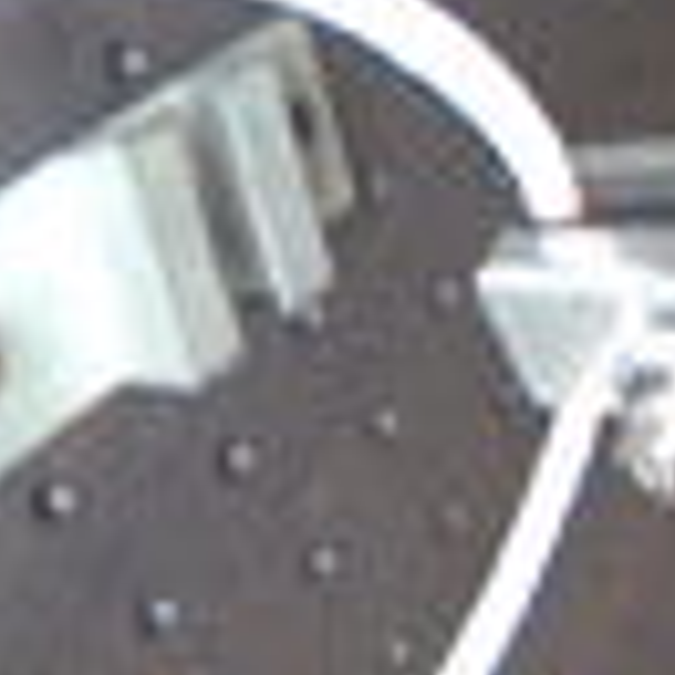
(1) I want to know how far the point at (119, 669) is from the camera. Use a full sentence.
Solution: The point at (119, 669) sits 17.7 centimeters from the camera.
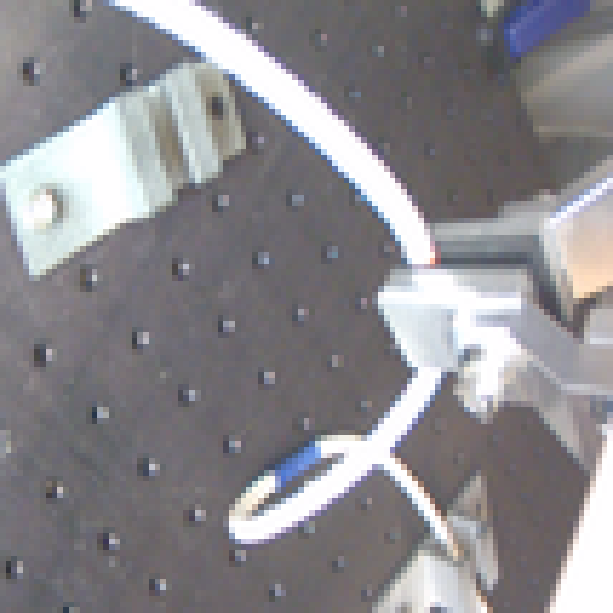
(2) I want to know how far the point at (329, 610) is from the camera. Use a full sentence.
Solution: The point at (329, 610) sits 26.4 centimeters from the camera.
